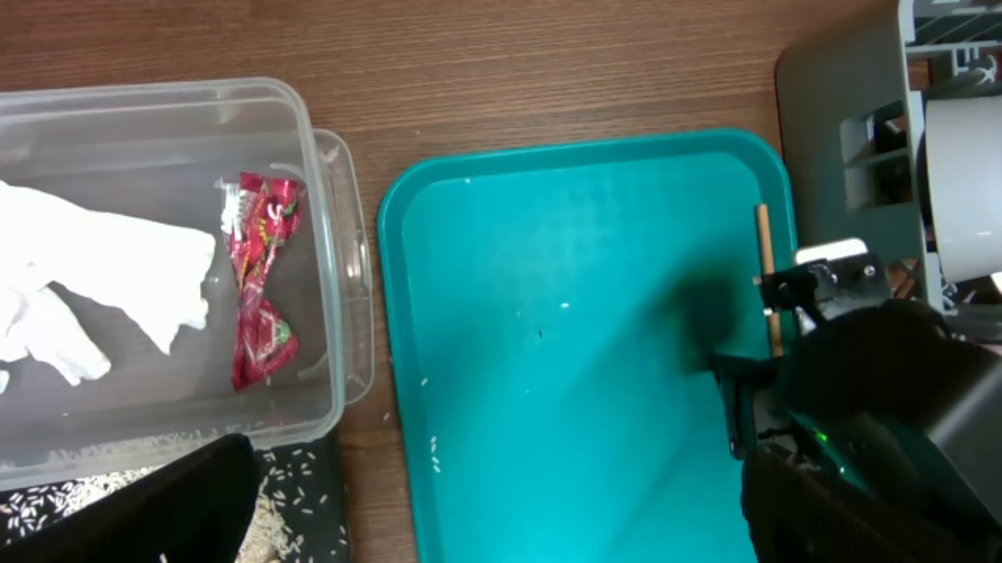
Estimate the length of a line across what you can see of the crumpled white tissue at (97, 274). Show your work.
True size ≈ 11.0 cm
Edge pixels: (70, 383), (113, 213)
Size in pixels = √((113 - 70)² + (383 - 213)²) = 175 px
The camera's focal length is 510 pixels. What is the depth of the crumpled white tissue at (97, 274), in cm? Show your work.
Depth = focal length × true size / size in pixels = 510 × 11.0 / 175 = 32.1 cm
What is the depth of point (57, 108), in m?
0.250
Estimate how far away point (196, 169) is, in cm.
33.5
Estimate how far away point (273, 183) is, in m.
0.304
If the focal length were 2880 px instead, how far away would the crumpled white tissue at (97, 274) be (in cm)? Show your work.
Depth = focal length × true size / size in pixels = 2880 × 11.0 / 175 = 181.0 cm
